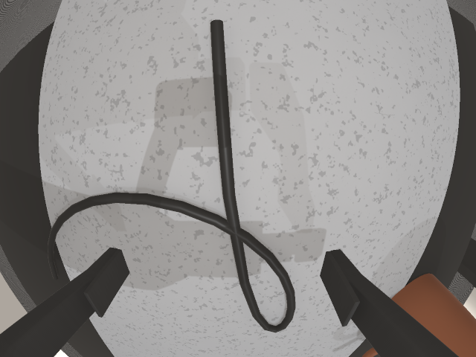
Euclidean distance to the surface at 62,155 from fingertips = 11.6 centimeters
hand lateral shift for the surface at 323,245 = right: 5.8 centimeters
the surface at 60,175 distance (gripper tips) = 11.7 centimeters
